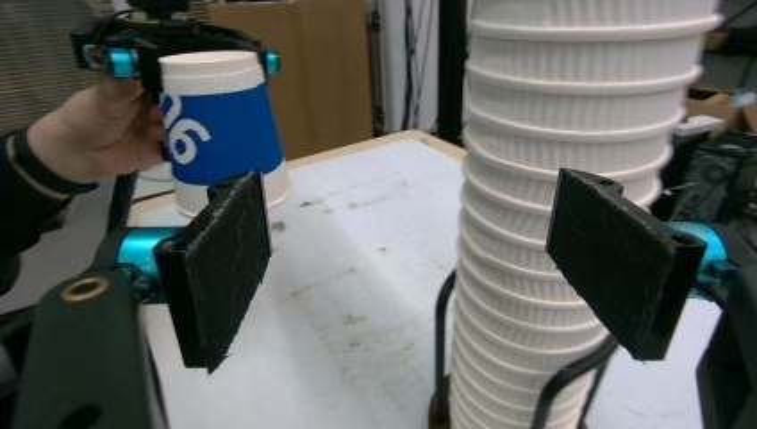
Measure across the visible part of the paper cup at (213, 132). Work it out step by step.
Actual size ≈ 6.1 cm
Endpoints: (169, 139), (273, 123)
Size in pixels = sqrt((273 - 169)^2 + (139 - 123)^2) = 105 px
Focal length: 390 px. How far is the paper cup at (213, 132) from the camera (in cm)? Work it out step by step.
Depth = focal length * actual size / size in pixels = 390 * 6.1 / 105 = 22.7 cm
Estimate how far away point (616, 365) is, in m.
0.312
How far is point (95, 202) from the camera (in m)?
2.156
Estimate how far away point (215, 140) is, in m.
0.221
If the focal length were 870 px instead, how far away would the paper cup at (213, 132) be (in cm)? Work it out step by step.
Depth = focal length * actual size / size in pixels = 870 * 6.1 / 105 = 50.5 cm
